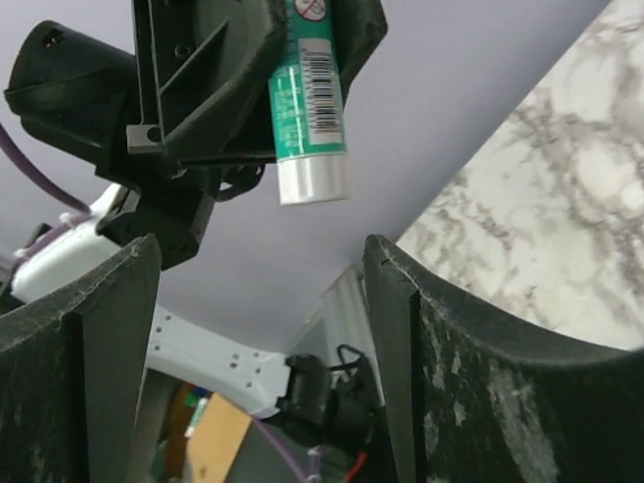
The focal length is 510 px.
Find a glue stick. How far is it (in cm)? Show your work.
Location: (307, 99)
Edge pixels: (278, 68), (335, 62)
Span in pixels = sqrt((335 - 278)**2 + (68 - 62)**2) = 57 px
Real span ~ 1.5 cm
Depth = focal length * real span / span in pixels = 510 * 1.5 / 57 = 13.4 cm
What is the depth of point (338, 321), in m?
0.829
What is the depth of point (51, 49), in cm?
26.1
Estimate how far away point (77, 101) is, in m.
0.268
